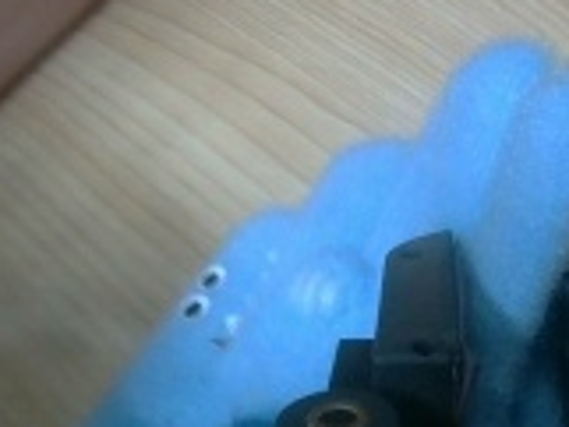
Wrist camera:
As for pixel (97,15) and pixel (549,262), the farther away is pixel (97,15).
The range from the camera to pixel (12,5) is 24.1 centimetres.
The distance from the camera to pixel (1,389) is 19.8 centimetres.
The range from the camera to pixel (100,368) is 18.9 centimetres.
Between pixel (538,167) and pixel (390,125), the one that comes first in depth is pixel (538,167).
